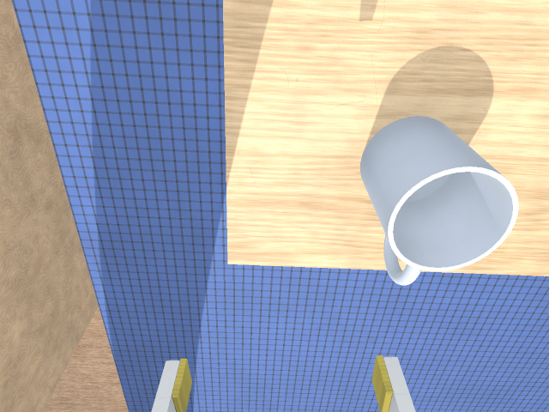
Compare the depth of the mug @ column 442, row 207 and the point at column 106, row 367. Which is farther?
the point at column 106, row 367
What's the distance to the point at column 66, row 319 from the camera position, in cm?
78 cm
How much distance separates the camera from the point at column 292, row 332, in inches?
15 in
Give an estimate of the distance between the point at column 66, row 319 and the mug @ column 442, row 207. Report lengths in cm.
79 cm
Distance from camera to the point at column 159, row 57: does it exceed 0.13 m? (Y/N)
Y
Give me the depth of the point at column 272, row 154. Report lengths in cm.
28 cm
